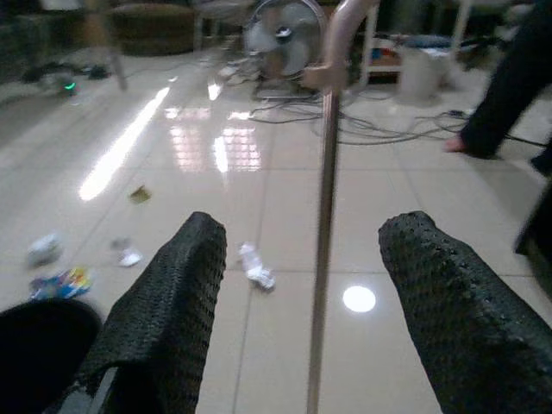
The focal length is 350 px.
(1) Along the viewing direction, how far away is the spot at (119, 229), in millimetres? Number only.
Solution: 1087
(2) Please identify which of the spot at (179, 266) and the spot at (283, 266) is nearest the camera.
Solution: spot at (179, 266)
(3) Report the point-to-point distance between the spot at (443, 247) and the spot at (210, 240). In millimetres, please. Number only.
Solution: 53
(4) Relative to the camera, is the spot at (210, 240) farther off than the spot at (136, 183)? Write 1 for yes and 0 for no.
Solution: 0
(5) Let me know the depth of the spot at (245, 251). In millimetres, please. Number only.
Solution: 996
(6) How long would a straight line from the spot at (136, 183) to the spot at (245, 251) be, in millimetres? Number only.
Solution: 563
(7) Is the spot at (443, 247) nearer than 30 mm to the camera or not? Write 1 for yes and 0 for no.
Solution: 0
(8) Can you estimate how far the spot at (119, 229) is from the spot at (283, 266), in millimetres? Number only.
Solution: 529
